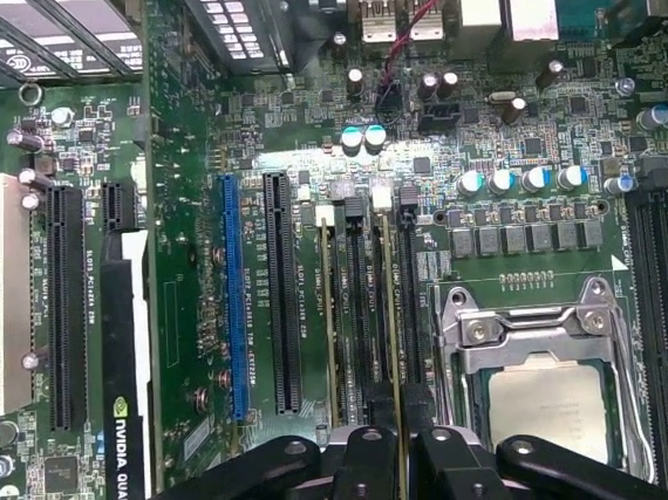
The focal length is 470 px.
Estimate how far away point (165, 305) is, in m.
0.115
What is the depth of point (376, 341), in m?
0.177
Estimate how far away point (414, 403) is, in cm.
13.9
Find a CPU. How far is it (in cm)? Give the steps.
Position in the image: (545, 405)
Opposite edges: (490, 395), (605, 412)
Span in pixels = √((605 − 490)² + (412 − 395)²) = 116 px
True span ≈ 4.4 cm
Distance from the camera = focal length × true span / span in pixels = 470 × 4.4 / 116 = 17.8 cm
